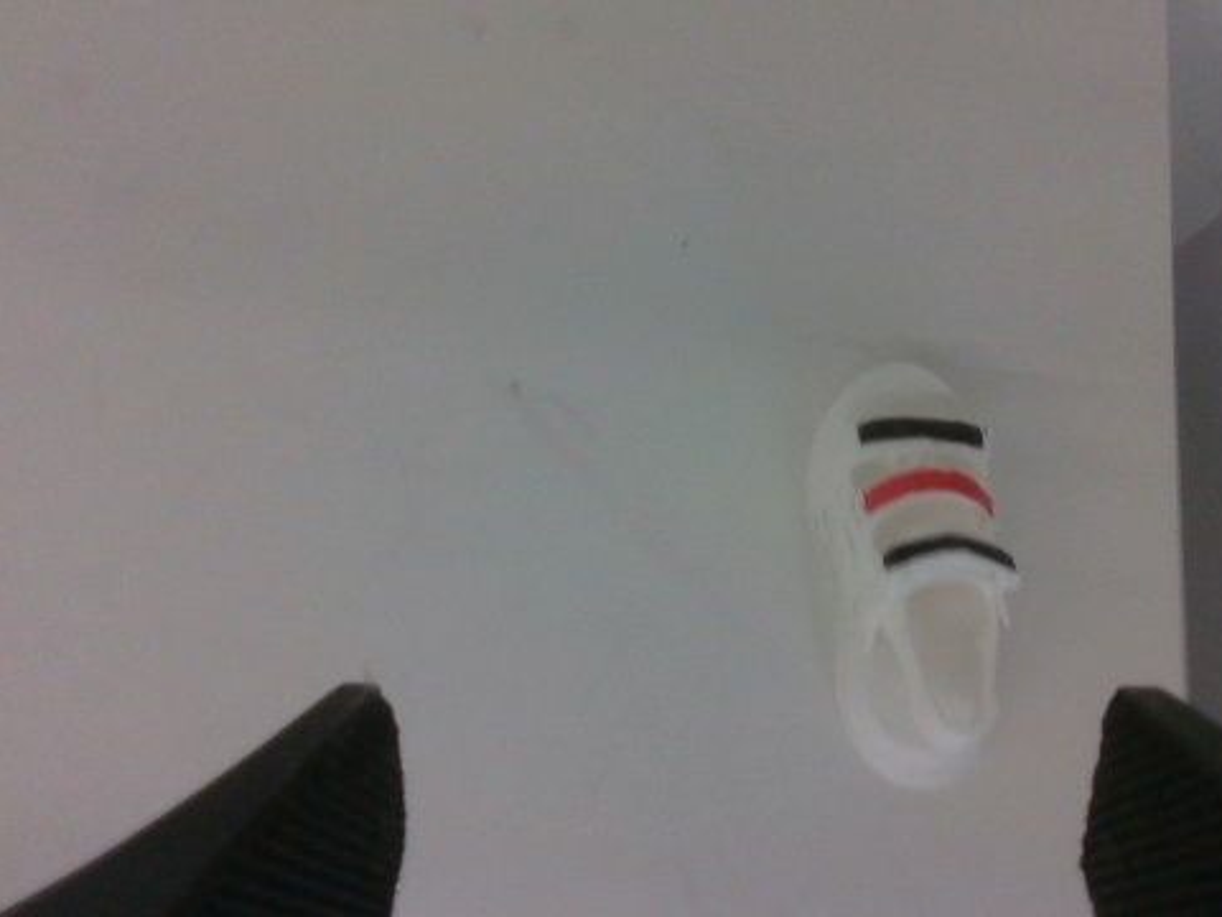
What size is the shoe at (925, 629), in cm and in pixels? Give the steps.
Physical span ≈ 14.2 cm
Edge pixels: (886, 365), (949, 783)
Apparent span = √((949 − 886)² + (783 − 365)²) = 423 px
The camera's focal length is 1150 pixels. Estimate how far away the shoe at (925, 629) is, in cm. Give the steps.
Distance = focal length × physical span ÷ apparent span = 1150 × 14.2 ÷ 423 = 38.6 cm
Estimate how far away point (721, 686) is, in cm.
37.0
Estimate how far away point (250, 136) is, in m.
0.40
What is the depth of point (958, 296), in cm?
41.7
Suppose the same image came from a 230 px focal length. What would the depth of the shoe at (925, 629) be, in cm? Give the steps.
Distance = focal length × physical span ÷ apparent span = 230 × 14.2 ÷ 423 = 7.7 cm
